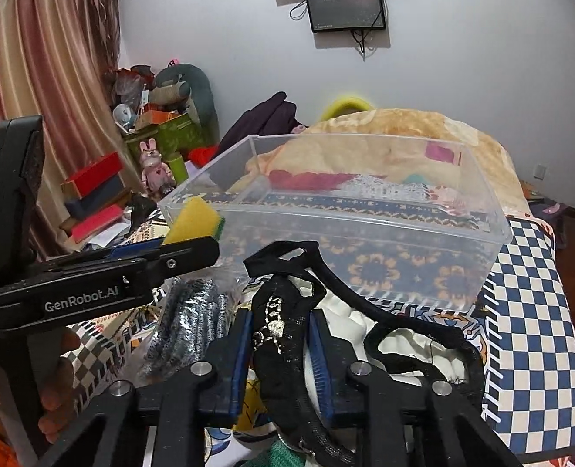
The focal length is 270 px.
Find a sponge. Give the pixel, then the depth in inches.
(194,221), 6.7 inches
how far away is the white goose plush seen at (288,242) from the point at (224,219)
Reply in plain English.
This image doesn't seem to have a white goose plush in it.
